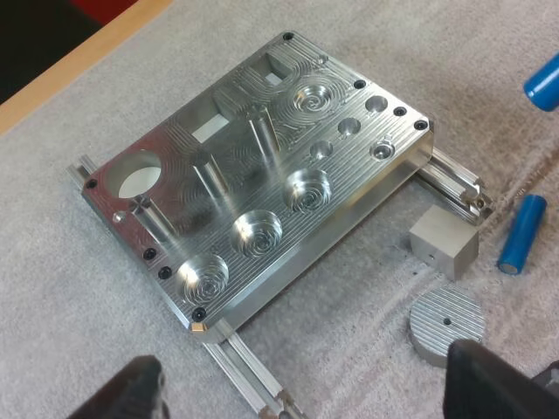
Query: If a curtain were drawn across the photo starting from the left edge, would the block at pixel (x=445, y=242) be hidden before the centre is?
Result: no
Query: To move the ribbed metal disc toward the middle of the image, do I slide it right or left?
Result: left
